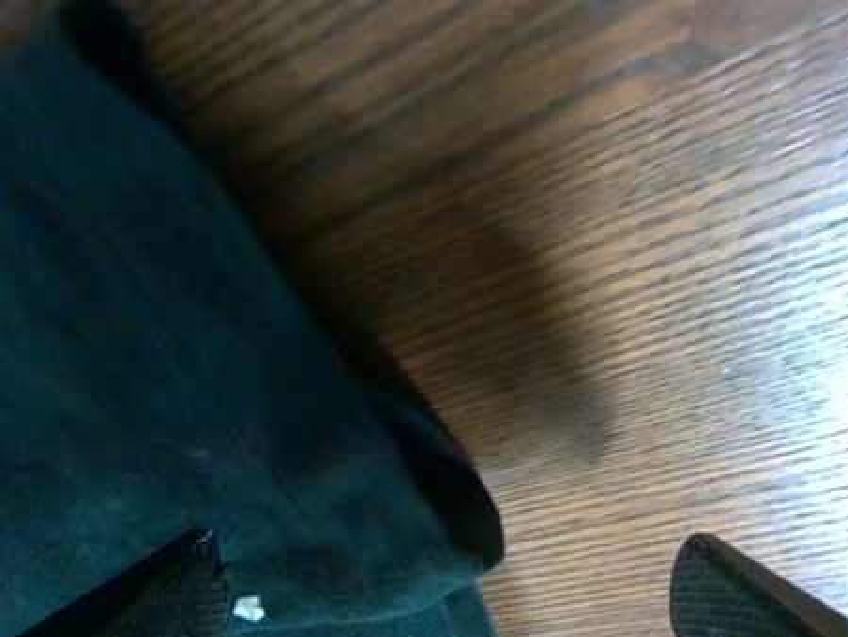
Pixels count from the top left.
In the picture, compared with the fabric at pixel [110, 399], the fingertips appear lower.
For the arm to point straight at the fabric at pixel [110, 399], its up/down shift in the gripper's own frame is 1.1cm up.
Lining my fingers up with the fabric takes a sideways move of 6.6cm to the left.
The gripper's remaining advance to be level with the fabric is 3.1cm.
